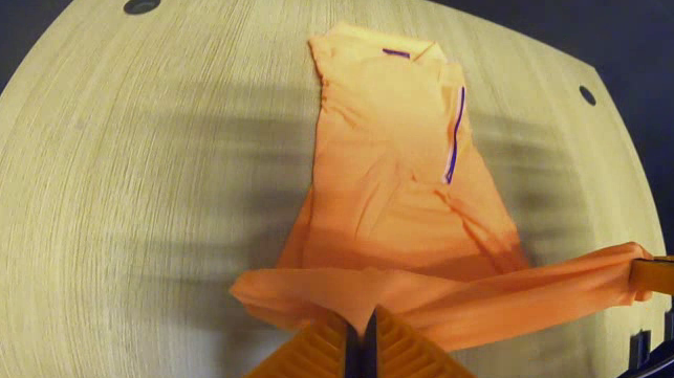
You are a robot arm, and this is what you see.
The surface at x=124, y=106 or the wooden worktop seen at x=109, y=207: which one is nearer the camera?
The wooden worktop seen at x=109, y=207

What's the depth to the orange shirt seen at x=394, y=165?
13.2 in

What depth does the camera see the surface at x=312, y=146 at?
13.4 in

What's the distance between the wooden worktop seen at x=109, y=207 and the surface at x=396, y=12?
19.3 in

For this image, is the surface at x=406, y=203 less than 20 in away from the camera?
Yes

